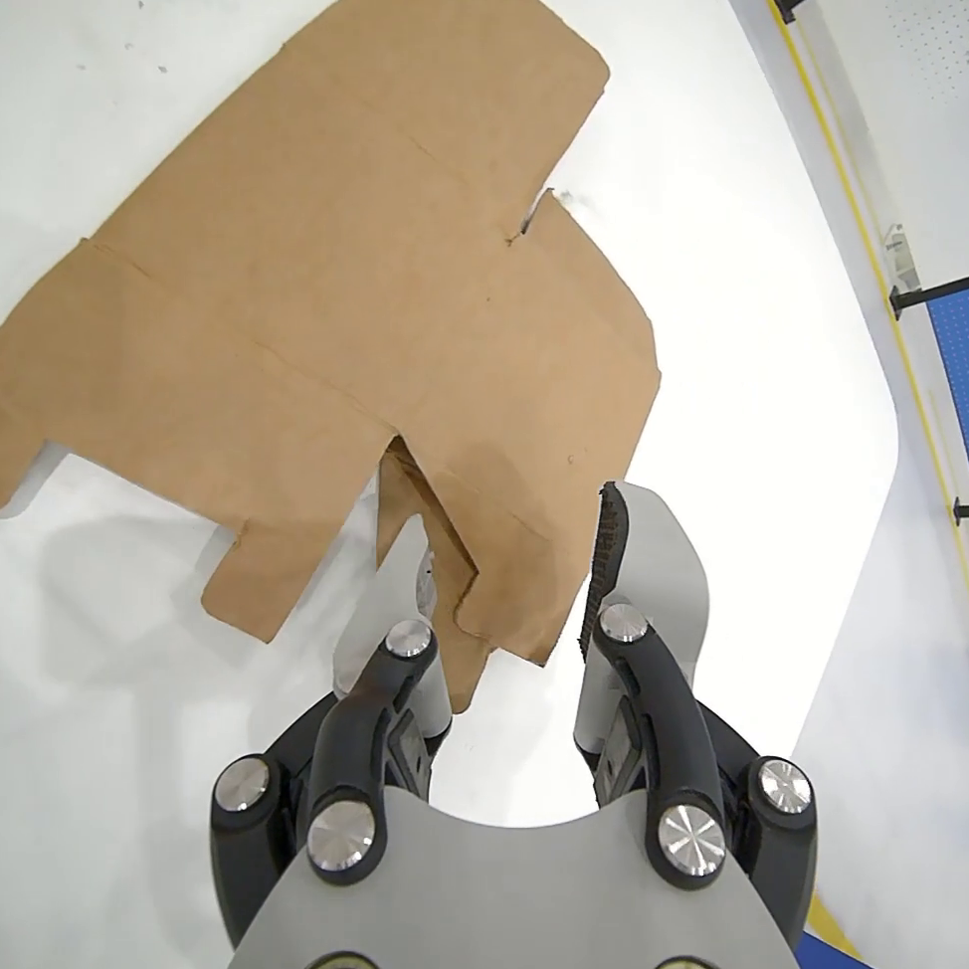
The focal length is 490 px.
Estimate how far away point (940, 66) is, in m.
1.577
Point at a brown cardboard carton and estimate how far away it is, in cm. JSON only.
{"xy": [334, 275], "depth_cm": 13.7}
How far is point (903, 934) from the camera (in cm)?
206.7
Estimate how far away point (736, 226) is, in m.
0.265
